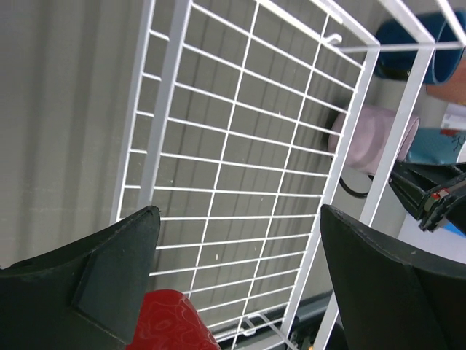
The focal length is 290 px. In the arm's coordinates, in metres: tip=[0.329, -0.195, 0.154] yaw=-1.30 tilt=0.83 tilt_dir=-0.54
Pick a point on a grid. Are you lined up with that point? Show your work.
Grid: at (241, 146)
Spot straight below the gripper: (143, 157)
Gap right in the picture: about 0.108 m
Gap up in the picture: about -0.007 m, after correcting for the viewing angle (in raw pixels, the point is above the landing spot)
Picture right, in the arm's axes = (cos(yaw), sin(yaw)) = (cos(-1.30), sin(-1.30)) = (0.267, -0.964)
Picture up, in the arm's axes = (-sin(yaw), cos(yaw)) = (0.964, 0.267)
Move = gap right * picture right + gap up * picture up = 0.108 * (0.267, -0.964) + (-0.007) * (0.964, 0.267) = (0.022, -0.106) m
Goal = tip + move = (0.329, -0.195) + (0.022, -0.106) = (0.351, -0.301) m
Distance to move = sqrt(0.022^2 + (-0.106)^2) = 0.108 m
Lined up (within 0.02 m)? 0.108 >= 0.02, so no
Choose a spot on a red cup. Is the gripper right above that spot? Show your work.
Red cup: at (172, 321)
Spot straight below the gripper: (143, 157)
Gap right in the picture: about -0.019 m, after correcting for the viewing angle (in raw pixels, the point is right of the landing spot)
Gap up in the picture: about -0.115 m
Picture right, in the arm's axes = (cos(yaw), sin(yaw)) = (cos(-1.30), sin(-1.30)) = (0.267, -0.964)
Picture up, in the arm's axes = (-sin(yaw), cos(yaw)) = (0.964, 0.267)
Move = gap right * picture right + gap up * picture up = -0.019 * (0.267, -0.964) + (-0.115) * (0.964, 0.267) = (-0.116, -0.012) m
Goal = tip + move = (0.329, -0.195) + (-0.116, -0.012) = (0.213, -0.207) m
Distance to move = sqrt((-0.116)^2 + (-0.012)^2) = 0.117 m
Lined up (within 0.02 m)? 0.117 >= 0.02, so no
